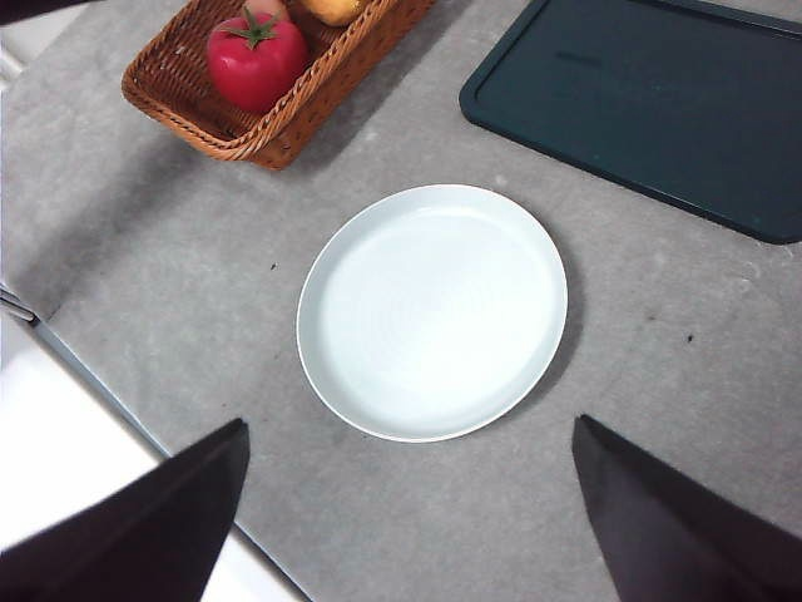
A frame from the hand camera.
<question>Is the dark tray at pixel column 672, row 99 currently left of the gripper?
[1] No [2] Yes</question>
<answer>[1]</answer>
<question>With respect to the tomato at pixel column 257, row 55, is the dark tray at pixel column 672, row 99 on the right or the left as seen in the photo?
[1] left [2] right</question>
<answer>[2]</answer>
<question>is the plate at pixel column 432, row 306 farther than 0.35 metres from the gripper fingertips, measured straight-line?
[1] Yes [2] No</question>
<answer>[2]</answer>
